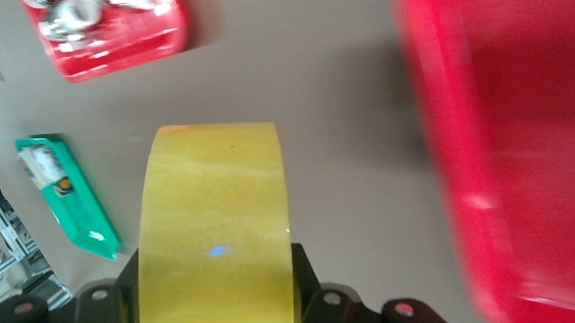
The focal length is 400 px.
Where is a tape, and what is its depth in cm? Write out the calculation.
Location: (216, 303)
Edges: (139, 242), (289, 242)
Size in the image = 289 - 139 = 150 px
Actual size: about 5.0 cm
Distance = focal length * actual size / size in the image = 400 * 5.0 / 150 = 13.3 cm
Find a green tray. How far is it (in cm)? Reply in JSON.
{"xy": [78, 213], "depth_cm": 99.9}
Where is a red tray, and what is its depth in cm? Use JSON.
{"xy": [485, 0], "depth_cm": 25.6}
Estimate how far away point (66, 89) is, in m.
0.718
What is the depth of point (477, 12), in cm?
26.2
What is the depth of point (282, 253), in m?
0.129
